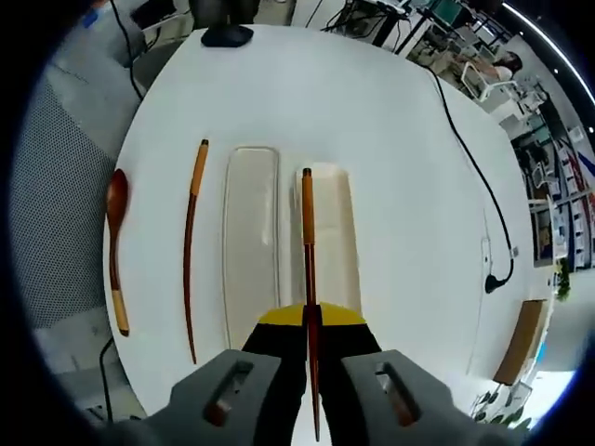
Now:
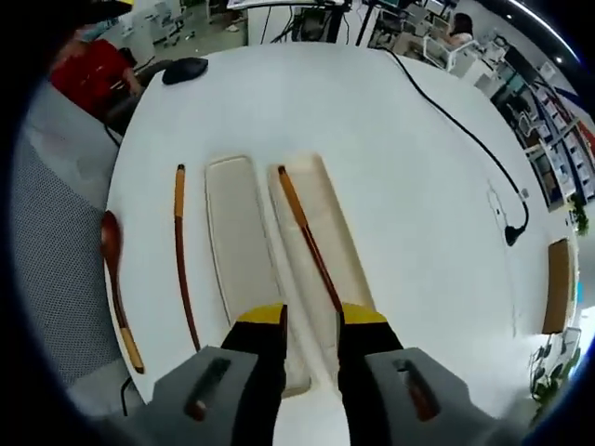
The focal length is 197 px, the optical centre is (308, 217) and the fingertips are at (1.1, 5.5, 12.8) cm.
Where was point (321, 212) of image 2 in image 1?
[332, 226]
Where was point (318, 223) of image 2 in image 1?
[327, 236]
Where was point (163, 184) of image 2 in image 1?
[181, 154]
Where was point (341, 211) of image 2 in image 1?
[351, 230]
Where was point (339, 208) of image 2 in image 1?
[353, 226]
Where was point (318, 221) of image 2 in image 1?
[327, 235]
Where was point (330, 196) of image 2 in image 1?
[345, 213]
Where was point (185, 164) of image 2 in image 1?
[209, 141]
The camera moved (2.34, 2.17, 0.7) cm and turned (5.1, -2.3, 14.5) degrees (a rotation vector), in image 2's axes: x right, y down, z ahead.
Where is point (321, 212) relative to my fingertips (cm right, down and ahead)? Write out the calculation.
Same point in image 1: (332, 226)
Lens distortion: small
Without the rotation = (332, 226) rotated by (-5.1, 2.3, -14.5) degrees = (344, 236)
Parallax in y = 236 − 212 = 24 px
Pixels from centre = 236 − 217 = 19 px
Depth = (focal length × move down − pixels from centre × move ahead) / parallax = (197 × 2.17 − 19 × 0.7) / 24 = (427.49 − 13.3) / 24 = 414.19 / 24 = 17.3 cm
Right of the camera = (x − centre x) × depth / focal length = (321 − 308) × 17.3 / 197 = 1.1 cm
Down from the camera = (y − centre y) × depth / focal length = (212 − 217) × 17.3 / 197 = -0.4 cm
From the fingertips = (right, down, depth) − fingertips = (1.1, -0.4, 17.3) − (1.1, 5.5, 12.8) = (0.0, -5.9, 4.5) cm
Is that point where the fingertips would close? no
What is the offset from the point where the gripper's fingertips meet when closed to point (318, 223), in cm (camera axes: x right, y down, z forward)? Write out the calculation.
Same point in image 1: (327, 236)
Lens distortion: small
Without the rotation = (327, 236) rotated by (-5.1, 2.3, -14.5) degrees = (342, 247)
Parallax in x = 342 − 318 = 24 px
Pixels from centre = 342 − 308 = 34 px
Depth = (focal length × move right − pixels from centre × move ahead) / parallax = (197 × 2.34 − 34 × 0.7) / 24 = (460.98 − 23.8) / 24 = 437.18 / 24 = 18.2 cm
Right of the camera = (x − centre x) × depth / focal length = (318 − 308) × 18.2 / 197 = 0.9 cm
Down from the camera = (y − centre y) × depth / focal length = (223 − 217) × 18.2 / 197 = 0.6 cm
From the fingertips = (right, down, depth) − fingertips = (0.9, 0.6, 18.2) − (1.1, 5.5, 12.8) = (-0.2, -4.9, 5.4) cm
Is that point where the fingertips would close? no
